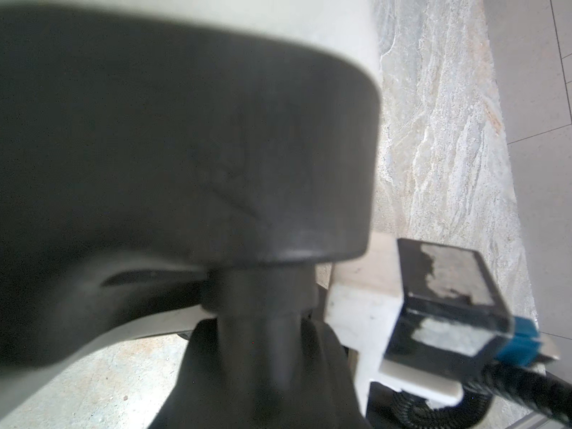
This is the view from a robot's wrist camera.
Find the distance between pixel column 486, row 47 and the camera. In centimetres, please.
46.3 centimetres

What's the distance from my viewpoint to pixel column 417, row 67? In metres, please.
0.393 metres

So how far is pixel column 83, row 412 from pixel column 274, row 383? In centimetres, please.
25.9 centimetres

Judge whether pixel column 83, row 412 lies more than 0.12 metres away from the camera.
Yes

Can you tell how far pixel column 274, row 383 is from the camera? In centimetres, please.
5.0 centimetres

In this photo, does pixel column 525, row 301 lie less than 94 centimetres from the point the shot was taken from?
Yes

